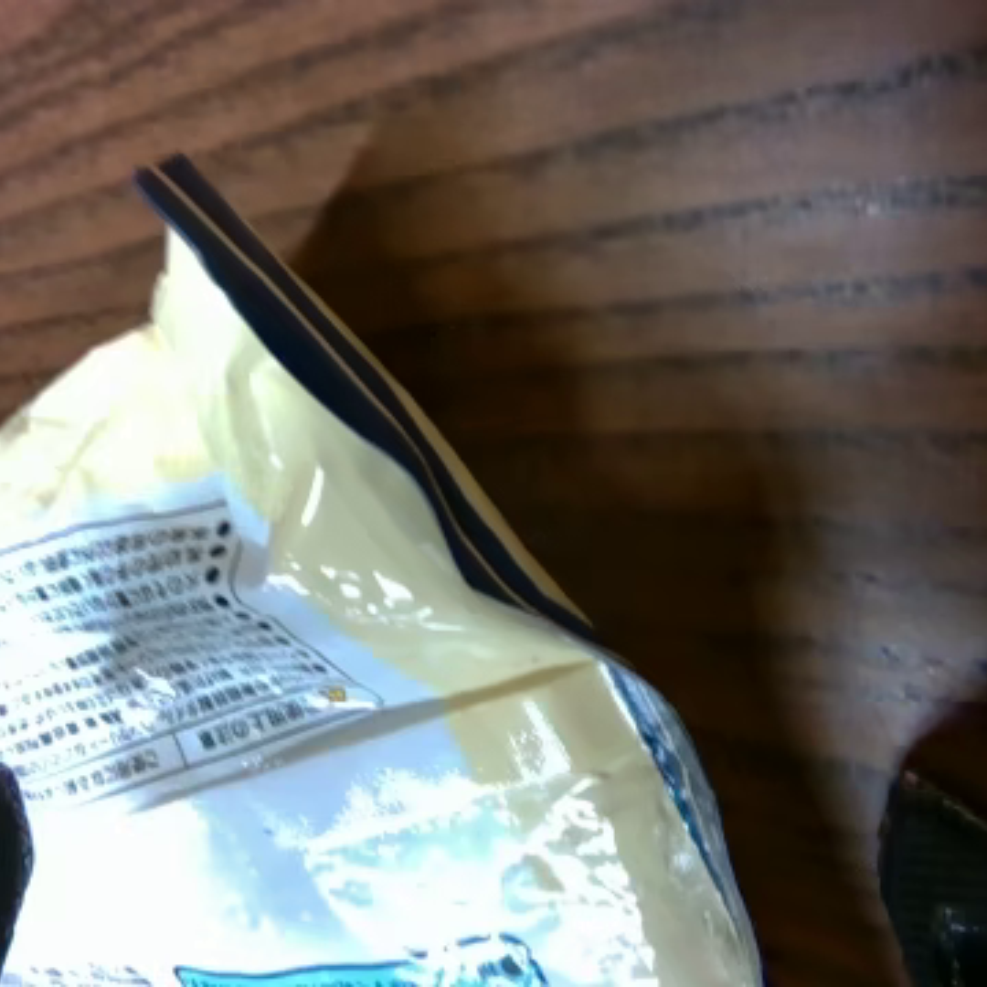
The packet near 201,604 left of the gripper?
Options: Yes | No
Yes
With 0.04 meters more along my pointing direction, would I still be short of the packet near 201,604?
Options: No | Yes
No
